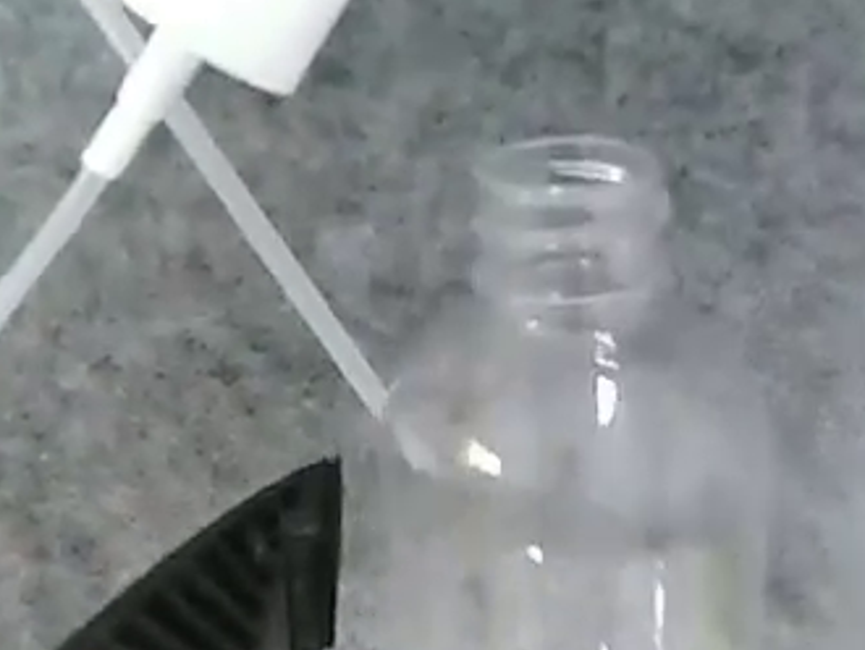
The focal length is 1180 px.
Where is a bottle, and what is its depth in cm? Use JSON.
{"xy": [572, 467], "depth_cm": 15.4}
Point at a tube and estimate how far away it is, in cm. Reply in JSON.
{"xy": [77, 200], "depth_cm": 13.9}
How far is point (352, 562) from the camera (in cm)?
16.1
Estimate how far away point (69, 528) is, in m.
0.158
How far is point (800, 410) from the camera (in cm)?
15.2
